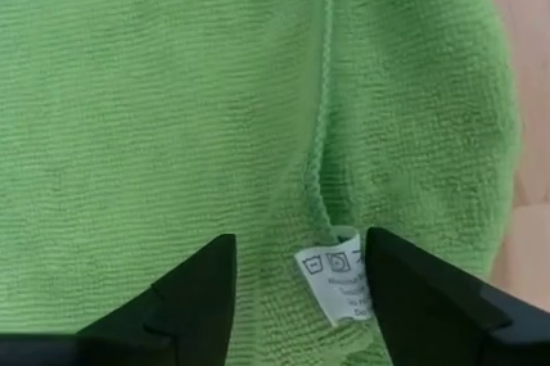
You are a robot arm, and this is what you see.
<question>Compute the displacement from the fingertips to the white label seen at (337, 283) in the end-effector frame. Answer in millimetres. A rough figure will do. Spell it out.</question>
<answer>Right nine millimetres, down seven millimetres and back three millimetres.</answer>
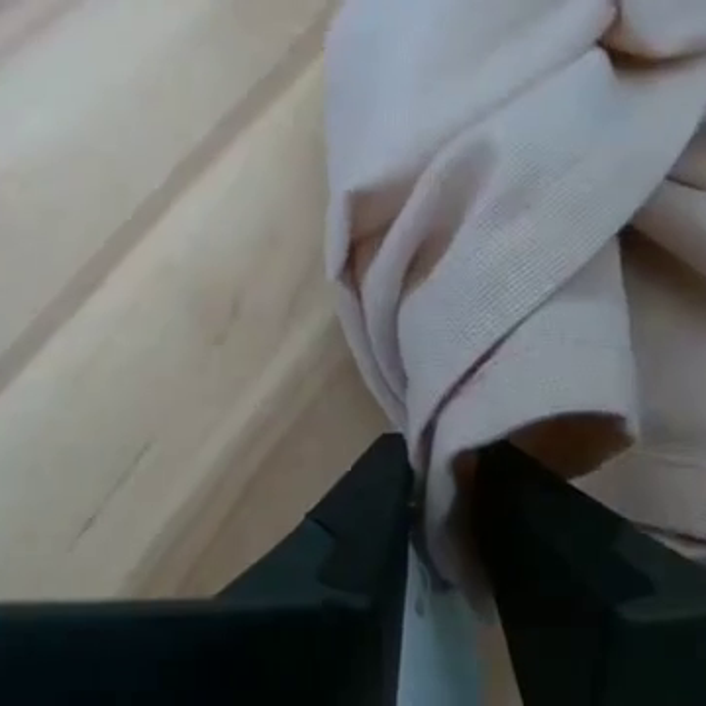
<question>Compute the displacement from the fingertips to the pink towel seen at (697, 295) in the end-effector frame. Answer in millimetres. A rough figure will do. Spell it out.</question>
<answer>Right fifty-six millimetres, up twenty-one millimetres and forward thirty-four millimetres.</answer>
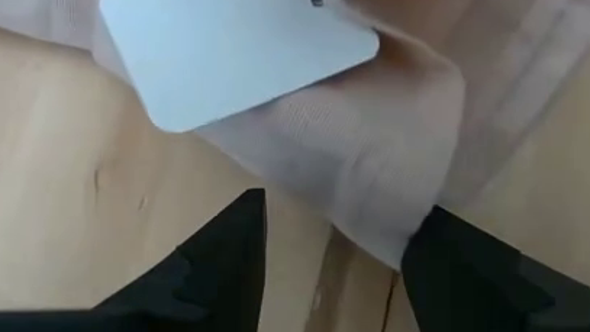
<question>Compute the displacement from the fingertips to the white tag in the end-effector frame. Answer in millimetres. A rough figure will do. Spell it out.</question>
<answer>Left twenty-one millimetres, up forty millimetres and forward five millimetres.</answer>
